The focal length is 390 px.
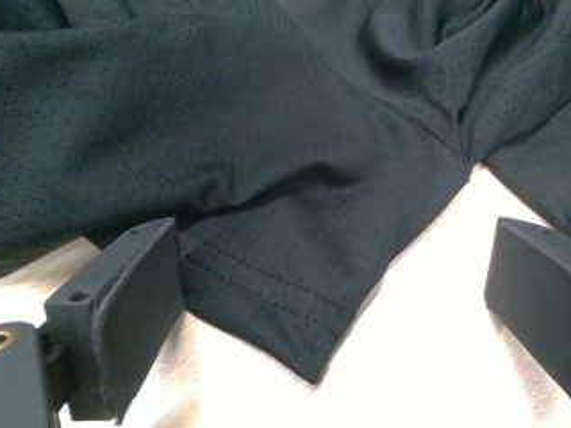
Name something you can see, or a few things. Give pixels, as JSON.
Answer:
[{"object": "sleeve", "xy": [275, 275]}]

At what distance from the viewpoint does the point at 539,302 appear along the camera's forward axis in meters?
0.074

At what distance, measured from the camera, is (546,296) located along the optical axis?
73mm

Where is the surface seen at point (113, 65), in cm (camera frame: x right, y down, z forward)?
(-4.0, -3.4, 9.0)

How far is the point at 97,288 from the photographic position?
63mm

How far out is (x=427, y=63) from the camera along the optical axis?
0.464 ft

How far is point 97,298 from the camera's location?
0.202 ft

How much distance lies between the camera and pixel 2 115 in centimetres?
9.5

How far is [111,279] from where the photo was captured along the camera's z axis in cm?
6.6

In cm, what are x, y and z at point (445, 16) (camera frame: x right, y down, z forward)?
(6.9, -8.5, 16.4)

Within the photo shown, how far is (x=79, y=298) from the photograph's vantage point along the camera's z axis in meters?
0.063
